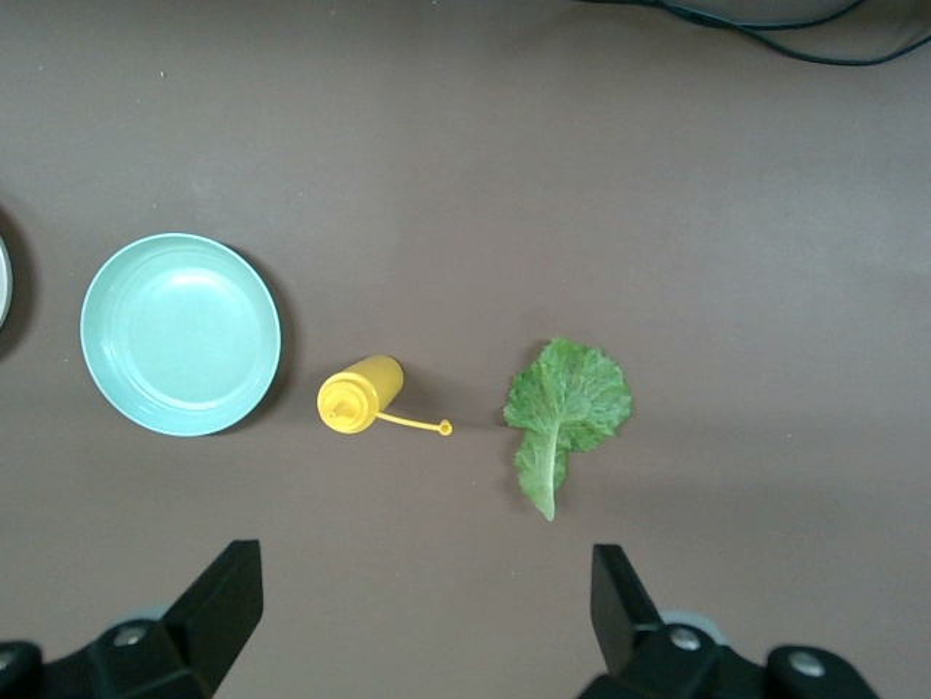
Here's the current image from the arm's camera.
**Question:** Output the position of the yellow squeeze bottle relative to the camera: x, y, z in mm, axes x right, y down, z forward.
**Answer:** -86, 33, 419

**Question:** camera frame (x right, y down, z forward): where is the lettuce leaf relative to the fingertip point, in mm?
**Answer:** 110, -13, 385

